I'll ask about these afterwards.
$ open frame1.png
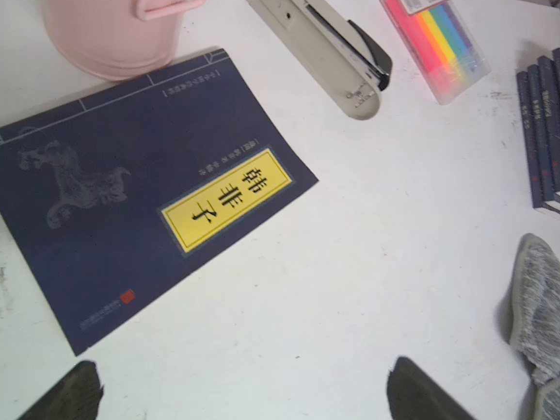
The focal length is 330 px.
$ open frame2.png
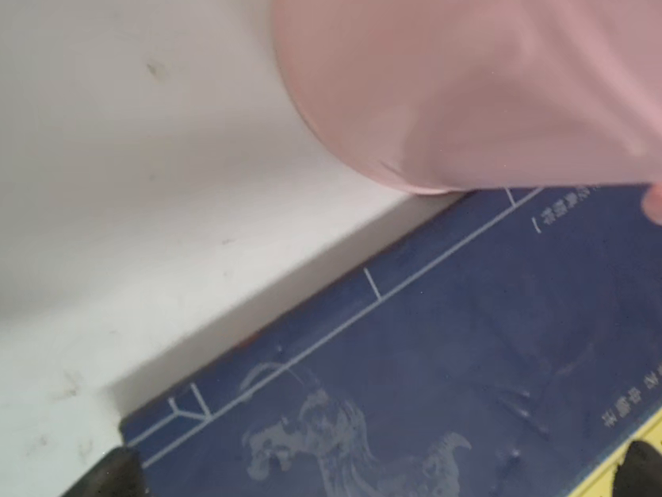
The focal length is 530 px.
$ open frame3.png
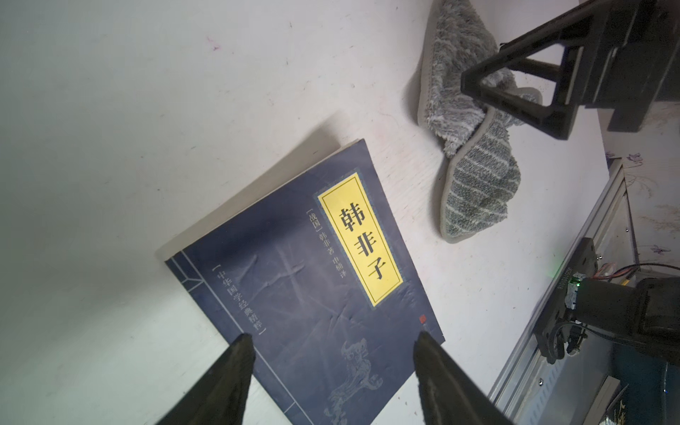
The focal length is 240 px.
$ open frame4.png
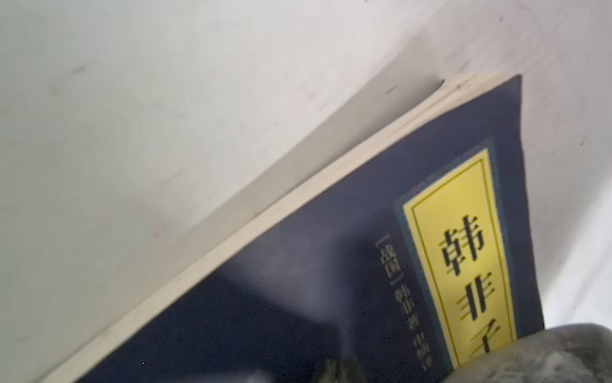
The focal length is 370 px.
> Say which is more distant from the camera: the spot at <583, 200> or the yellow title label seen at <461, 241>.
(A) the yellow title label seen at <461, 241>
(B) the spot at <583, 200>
(B)
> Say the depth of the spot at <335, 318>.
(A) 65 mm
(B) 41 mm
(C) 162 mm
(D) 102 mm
(D)
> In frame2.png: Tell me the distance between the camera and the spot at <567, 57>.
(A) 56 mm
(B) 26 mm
(A)
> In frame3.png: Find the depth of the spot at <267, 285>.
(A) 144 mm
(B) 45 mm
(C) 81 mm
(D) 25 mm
(A)
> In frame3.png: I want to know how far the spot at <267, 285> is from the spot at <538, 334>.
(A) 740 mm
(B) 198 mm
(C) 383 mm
(C)
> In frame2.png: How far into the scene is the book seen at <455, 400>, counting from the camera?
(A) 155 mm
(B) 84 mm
(A)
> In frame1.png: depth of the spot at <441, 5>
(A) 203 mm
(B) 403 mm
(B)
